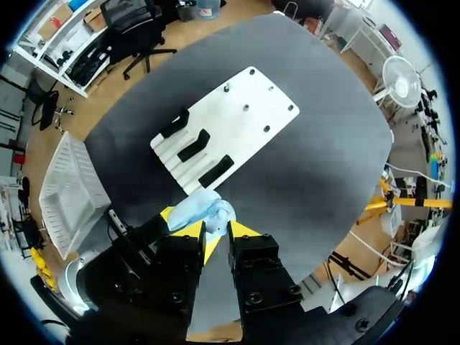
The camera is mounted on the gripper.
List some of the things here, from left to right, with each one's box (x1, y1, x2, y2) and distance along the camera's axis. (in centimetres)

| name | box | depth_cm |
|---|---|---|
| white plastic board | [150, 67, 300, 195] | 29.3 |
| black plastic part | [160, 108, 190, 138] | 27.5 |
| black plastic part | [178, 129, 211, 162] | 26.1 |
| black plastic part | [198, 155, 234, 188] | 25.2 |

